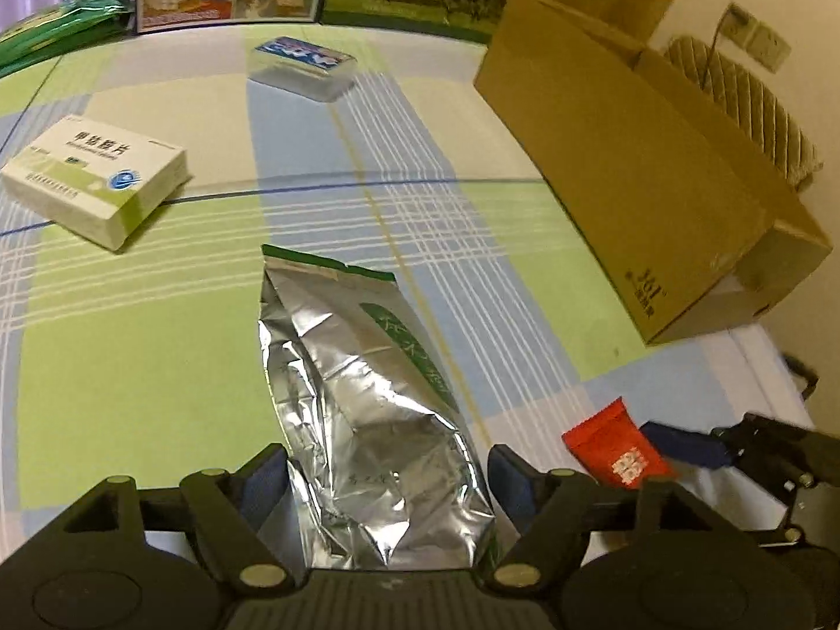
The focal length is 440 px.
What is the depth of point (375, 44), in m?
0.417
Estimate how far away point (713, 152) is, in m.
0.185
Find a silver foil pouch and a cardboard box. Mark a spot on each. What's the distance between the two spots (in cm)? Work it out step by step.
Silver foil pouch: pixel (389, 484), depth: about 12.9 cm
Cardboard box: pixel (95, 177), depth: about 19.2 cm
Offset in the image plane: about 21.9 cm
Depth offset = 19.2 - 12.9 = 6.3 cm
Total distance = sqrt(offset in the image plane^2 + depth offset^2) = sqrt(21.9^2 + 6.3^2) = 22.8 cm
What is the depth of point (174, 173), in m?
0.223
